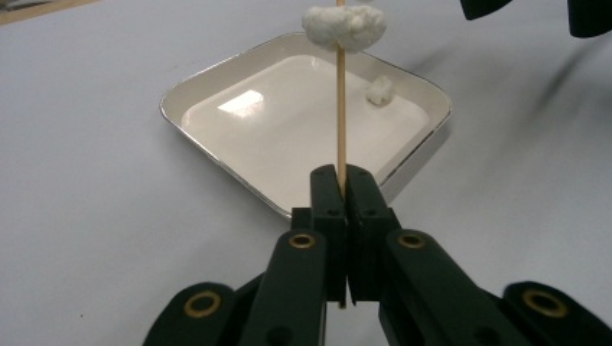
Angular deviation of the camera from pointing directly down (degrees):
42°
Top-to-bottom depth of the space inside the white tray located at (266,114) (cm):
1.6 centimetres
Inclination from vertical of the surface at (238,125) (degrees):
89°
